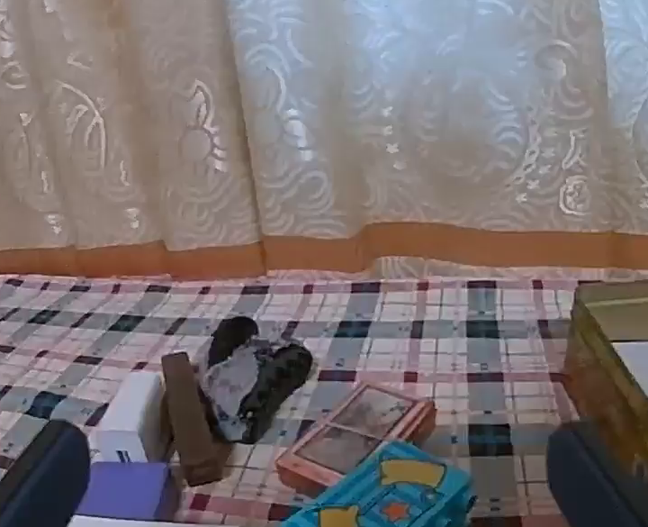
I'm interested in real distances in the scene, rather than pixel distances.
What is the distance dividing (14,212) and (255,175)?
0.825 feet

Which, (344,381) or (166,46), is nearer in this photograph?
(344,381)

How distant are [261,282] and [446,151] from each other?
6.90 inches

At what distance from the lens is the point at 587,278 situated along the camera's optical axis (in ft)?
1.265

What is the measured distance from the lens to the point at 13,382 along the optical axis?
0.319 metres

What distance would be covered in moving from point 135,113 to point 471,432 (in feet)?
1.123

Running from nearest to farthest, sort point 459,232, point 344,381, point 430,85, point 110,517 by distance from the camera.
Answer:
point 110,517, point 344,381, point 430,85, point 459,232

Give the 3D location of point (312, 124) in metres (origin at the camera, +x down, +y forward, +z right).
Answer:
(-0.099, 0.386, -0.008)

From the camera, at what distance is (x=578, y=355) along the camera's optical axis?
10.21 inches

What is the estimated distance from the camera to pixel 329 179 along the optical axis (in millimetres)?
401

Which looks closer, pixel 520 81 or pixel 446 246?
pixel 520 81

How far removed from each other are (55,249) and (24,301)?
0.064 m

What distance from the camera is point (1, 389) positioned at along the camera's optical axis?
1.016 feet

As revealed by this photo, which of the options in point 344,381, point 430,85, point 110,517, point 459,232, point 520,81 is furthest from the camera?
point 459,232

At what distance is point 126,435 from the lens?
220 millimetres

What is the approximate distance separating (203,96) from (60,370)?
0.220m

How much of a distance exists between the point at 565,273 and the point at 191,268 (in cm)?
30.5

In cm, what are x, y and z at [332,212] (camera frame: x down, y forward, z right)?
(-3.8, 41.1, 0.6)

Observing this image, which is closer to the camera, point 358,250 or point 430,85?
point 430,85

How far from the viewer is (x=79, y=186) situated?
447 millimetres

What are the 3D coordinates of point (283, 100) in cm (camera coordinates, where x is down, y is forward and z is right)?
(-11.5, 37.6, -2.9)

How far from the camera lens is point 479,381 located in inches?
11.53

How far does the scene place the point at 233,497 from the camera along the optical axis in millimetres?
222
